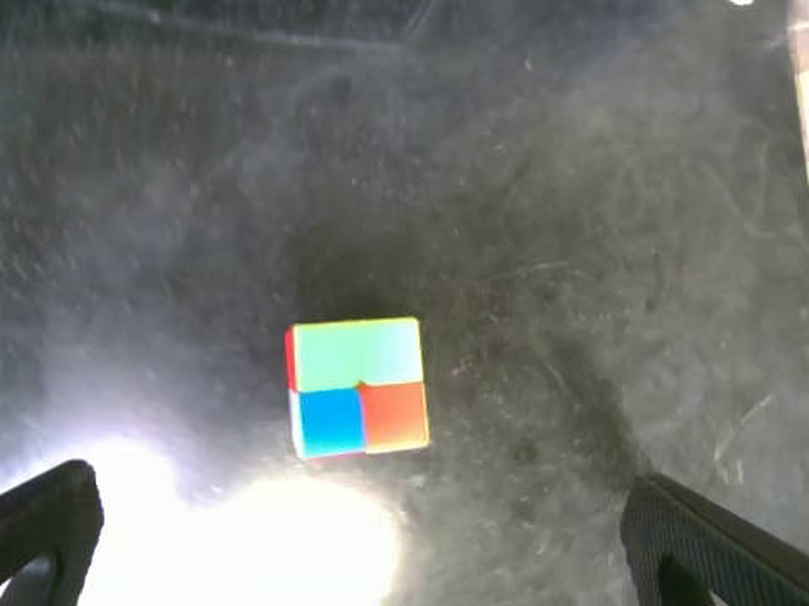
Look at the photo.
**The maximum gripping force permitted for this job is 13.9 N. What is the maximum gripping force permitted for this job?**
13.9 N

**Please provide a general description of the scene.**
A small multicoloured cube with green, blue and red sections rests on a dark, scuffed surface. Bright light reflects off the surface at the lower left, and the dark fingers of a gripper are visible at the lower left and lower right edges.

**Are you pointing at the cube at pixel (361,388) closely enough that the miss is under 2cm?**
no

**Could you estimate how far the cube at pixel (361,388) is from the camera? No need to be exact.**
21cm

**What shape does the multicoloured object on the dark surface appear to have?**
It appears to be a cube, with a roughly square face towards the camera.

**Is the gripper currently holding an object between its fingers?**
No, the gripper is not holding any object.

